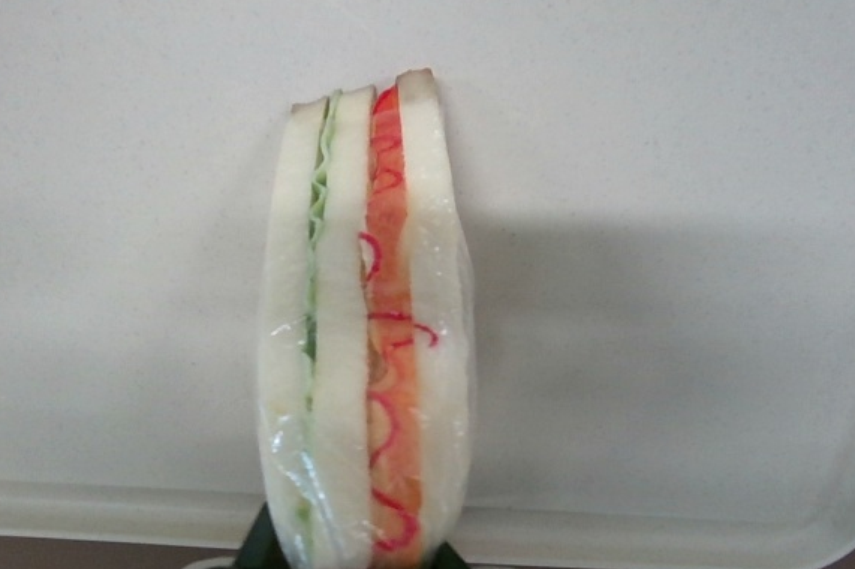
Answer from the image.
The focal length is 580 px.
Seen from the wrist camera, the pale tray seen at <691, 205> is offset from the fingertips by 4.2 inches right.
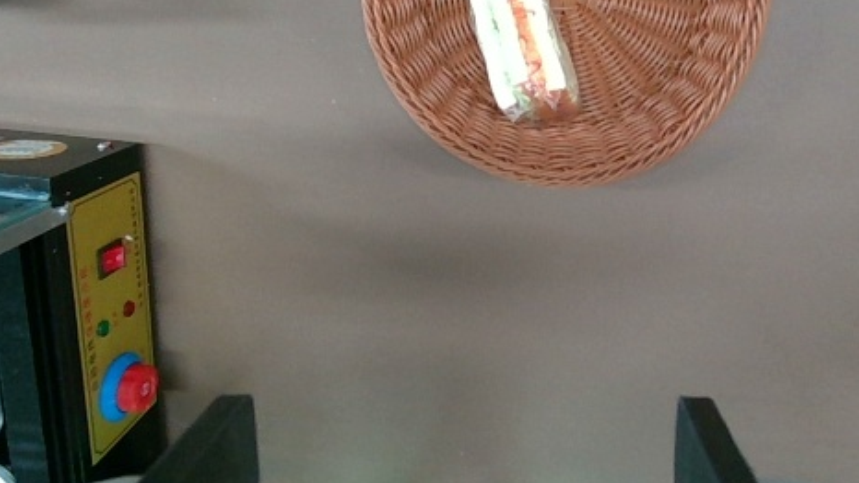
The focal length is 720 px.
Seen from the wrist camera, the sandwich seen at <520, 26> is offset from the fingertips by 0.4 inches right.
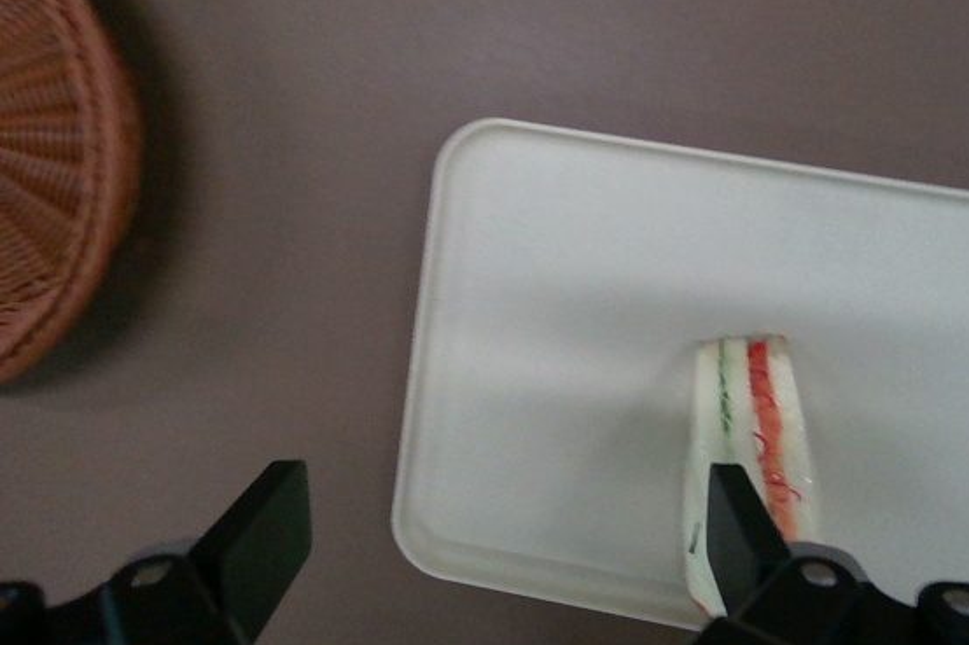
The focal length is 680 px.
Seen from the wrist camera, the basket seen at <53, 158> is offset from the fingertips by 10.8 inches left.
